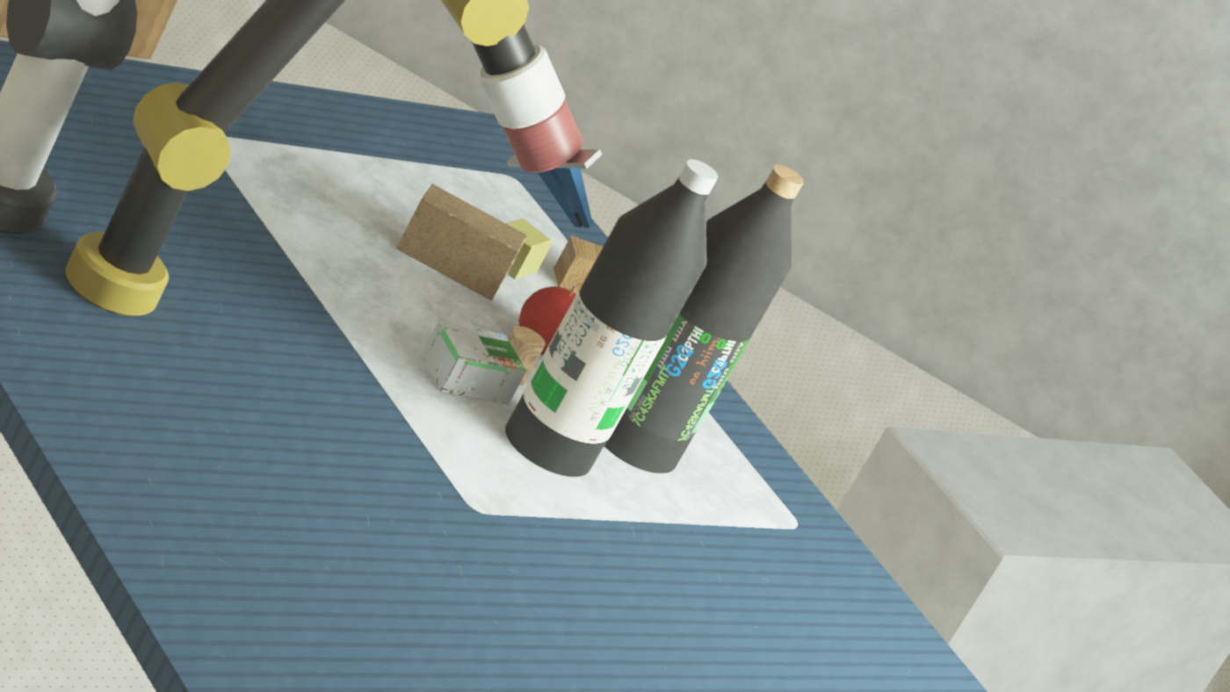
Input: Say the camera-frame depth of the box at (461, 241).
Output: 3.17 m.
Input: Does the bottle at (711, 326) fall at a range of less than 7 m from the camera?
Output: Yep.
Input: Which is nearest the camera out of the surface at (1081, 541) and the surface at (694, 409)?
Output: The surface at (694, 409).
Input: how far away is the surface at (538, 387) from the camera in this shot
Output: 2.95 m.
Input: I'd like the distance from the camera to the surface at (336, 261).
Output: 3.11 m.
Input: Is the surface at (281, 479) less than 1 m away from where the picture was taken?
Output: Nope.
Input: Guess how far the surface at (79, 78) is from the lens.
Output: 2.83 m.
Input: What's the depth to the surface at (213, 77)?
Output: 2.76 m.
